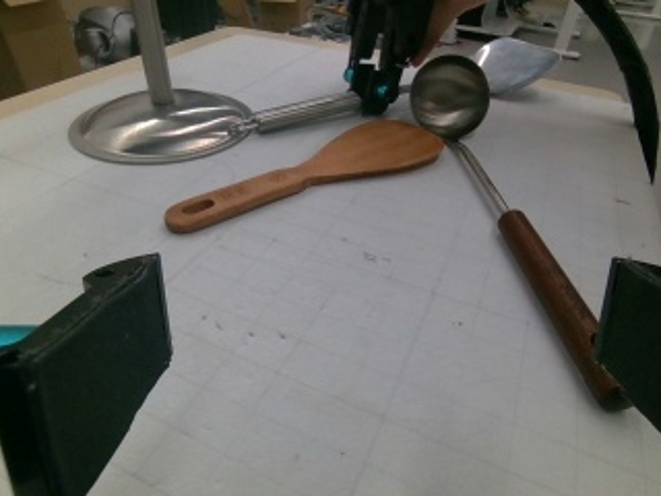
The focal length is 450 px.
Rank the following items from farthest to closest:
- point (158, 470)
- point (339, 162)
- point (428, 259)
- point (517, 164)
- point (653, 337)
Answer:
point (517, 164)
point (339, 162)
point (428, 259)
point (158, 470)
point (653, 337)

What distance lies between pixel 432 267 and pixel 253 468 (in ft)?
0.468

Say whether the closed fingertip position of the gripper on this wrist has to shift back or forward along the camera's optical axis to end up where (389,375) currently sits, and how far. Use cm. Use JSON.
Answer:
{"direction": "forward", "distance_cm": 8.0}

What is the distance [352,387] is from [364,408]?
0.011 m

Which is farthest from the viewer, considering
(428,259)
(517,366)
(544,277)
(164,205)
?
(164,205)

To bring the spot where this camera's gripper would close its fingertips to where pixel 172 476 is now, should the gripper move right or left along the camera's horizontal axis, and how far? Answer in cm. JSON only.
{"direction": "left", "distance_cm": 6.6}

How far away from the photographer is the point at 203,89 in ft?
1.522

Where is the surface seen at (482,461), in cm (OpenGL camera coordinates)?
(5.6, -7.9, -16.4)

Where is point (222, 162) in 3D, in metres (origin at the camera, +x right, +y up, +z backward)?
(-0.082, 0.065, -0.339)

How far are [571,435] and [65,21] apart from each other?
7.631 ft

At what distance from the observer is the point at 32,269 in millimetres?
237

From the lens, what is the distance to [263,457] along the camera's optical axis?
0.162 m

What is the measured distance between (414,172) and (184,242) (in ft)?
0.581

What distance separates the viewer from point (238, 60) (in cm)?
55.0

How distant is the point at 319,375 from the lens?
0.192 metres

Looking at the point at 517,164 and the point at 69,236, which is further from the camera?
the point at 517,164

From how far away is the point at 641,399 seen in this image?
0.271 ft

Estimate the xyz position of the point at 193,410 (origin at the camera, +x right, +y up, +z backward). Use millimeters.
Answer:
(-54, -64, -176)

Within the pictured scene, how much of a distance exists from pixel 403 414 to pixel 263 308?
0.084m

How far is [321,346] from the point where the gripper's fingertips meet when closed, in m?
0.099

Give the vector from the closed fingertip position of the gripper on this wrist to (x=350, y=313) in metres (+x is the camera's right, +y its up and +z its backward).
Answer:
(-0.002, -0.025, -0.108)

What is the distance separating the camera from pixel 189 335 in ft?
0.676

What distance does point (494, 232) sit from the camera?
0.928 feet

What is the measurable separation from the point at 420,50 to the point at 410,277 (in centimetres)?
24.0

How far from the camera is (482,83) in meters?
0.374

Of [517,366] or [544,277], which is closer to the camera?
[517,366]

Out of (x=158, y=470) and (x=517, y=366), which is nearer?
(x=158, y=470)
